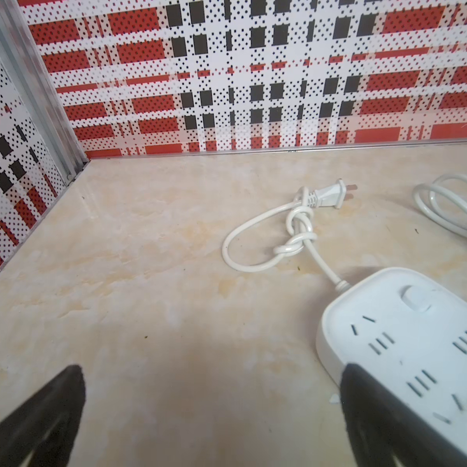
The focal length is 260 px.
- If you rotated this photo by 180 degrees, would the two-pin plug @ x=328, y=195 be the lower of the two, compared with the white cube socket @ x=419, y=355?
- Yes
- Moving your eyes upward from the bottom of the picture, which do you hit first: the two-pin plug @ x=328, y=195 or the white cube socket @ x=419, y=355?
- The white cube socket
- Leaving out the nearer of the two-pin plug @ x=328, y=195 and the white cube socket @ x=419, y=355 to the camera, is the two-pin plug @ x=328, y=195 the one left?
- Yes
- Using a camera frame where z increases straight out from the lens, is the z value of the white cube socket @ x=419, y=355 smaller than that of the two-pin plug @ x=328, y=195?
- Yes
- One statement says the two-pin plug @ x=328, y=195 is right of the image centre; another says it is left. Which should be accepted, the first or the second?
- The first
